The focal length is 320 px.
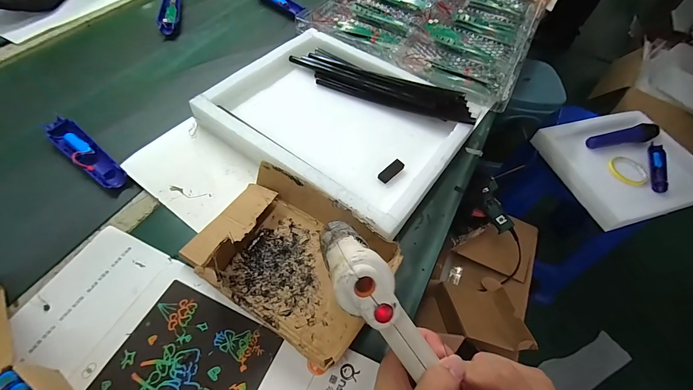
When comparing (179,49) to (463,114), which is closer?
(463,114)

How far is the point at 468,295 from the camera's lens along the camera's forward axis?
0.80 metres

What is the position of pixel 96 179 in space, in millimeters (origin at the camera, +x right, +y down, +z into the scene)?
(-334, -20, 424)

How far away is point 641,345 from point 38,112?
1.62 m

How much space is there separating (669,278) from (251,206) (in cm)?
142.5

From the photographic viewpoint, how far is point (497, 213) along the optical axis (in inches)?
32.91

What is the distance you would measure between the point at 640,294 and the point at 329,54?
4.207 ft

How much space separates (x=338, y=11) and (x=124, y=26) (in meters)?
0.42

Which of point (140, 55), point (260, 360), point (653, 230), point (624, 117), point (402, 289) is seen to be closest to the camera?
point (260, 360)

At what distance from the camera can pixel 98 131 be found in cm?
45.8

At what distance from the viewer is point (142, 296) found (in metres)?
0.35

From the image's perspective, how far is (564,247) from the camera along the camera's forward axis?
1.17m

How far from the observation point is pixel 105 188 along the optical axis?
42.1 centimetres

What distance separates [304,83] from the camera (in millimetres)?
536

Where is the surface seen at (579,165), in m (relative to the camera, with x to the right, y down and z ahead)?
(0.539, -0.069, 0.736)

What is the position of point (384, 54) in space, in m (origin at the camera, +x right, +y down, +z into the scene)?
(0.070, -0.260, 0.589)

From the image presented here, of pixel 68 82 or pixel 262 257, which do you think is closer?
pixel 262 257

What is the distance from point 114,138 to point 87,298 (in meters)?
0.23

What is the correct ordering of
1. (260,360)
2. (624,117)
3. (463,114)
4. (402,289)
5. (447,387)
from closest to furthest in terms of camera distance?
(447,387) → (260,360) → (402,289) → (463,114) → (624,117)

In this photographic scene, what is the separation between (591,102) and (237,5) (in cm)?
160.9

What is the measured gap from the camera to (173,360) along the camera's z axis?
1.044ft

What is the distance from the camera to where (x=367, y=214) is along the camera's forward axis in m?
0.38

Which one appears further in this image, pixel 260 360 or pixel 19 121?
pixel 19 121
